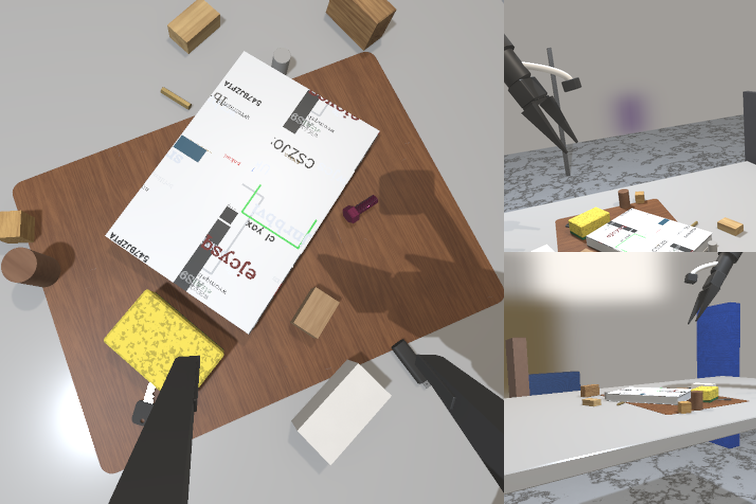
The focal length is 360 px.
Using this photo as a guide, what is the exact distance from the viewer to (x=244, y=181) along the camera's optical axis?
353 mm

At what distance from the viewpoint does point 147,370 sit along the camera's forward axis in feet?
1.00

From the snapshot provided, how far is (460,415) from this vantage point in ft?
0.33

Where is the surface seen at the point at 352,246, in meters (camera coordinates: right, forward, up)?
(0.100, 0.374, 0.005)

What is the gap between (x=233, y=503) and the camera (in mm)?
324

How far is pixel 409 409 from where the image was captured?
350mm

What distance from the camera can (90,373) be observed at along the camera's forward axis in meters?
0.33

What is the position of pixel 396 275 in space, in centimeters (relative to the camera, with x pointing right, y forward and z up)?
(14.1, 37.2, -2.3)

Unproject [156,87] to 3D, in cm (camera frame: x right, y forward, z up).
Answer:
(-10.6, 39.2, 18.1)

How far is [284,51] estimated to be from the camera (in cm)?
38.1

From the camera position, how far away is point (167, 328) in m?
0.31

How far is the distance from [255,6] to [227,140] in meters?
0.18

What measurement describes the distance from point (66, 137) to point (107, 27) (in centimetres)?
13.9

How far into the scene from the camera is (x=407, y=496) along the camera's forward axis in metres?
0.34
